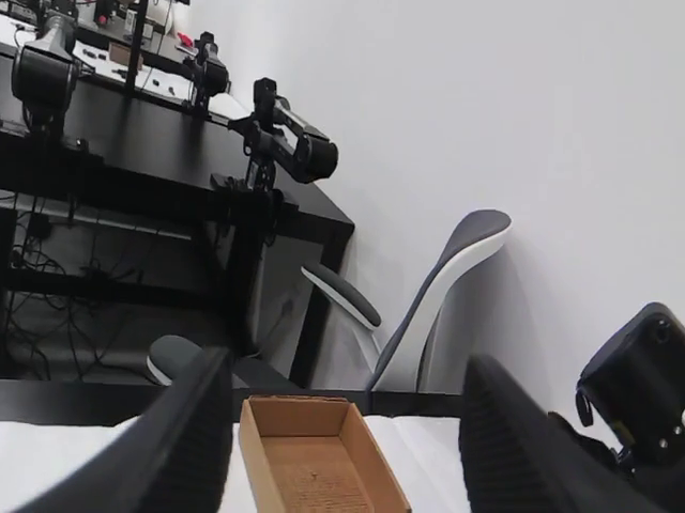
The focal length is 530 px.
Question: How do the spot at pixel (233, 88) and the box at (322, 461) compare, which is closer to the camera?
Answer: box at (322, 461)

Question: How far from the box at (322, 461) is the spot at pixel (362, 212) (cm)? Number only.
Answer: 69.3

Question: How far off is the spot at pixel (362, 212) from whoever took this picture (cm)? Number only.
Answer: 113.1

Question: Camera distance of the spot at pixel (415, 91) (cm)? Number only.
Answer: 102.0

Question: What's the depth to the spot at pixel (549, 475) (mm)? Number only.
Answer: 79

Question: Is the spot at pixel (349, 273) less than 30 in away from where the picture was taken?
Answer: no

